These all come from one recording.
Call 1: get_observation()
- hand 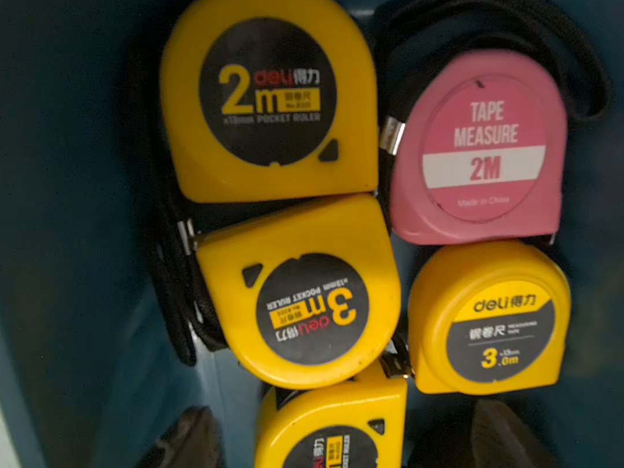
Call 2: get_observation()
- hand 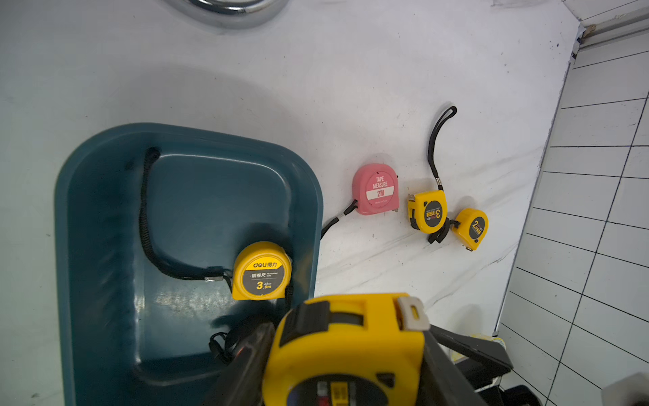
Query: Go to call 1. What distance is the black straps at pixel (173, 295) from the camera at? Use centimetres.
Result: 12.2 centimeters
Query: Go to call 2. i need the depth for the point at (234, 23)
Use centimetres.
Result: 19.9 centimeters
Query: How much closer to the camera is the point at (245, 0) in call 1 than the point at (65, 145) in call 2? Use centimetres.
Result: 7.9 centimeters
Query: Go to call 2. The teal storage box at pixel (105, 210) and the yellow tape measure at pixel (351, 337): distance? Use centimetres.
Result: 19.1 centimeters
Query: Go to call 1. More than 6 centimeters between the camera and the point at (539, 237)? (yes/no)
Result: yes
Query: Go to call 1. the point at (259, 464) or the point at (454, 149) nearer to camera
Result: the point at (454, 149)
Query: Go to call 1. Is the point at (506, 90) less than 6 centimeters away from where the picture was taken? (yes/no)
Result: no
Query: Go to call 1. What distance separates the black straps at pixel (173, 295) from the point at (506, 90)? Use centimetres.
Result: 11.4 centimeters
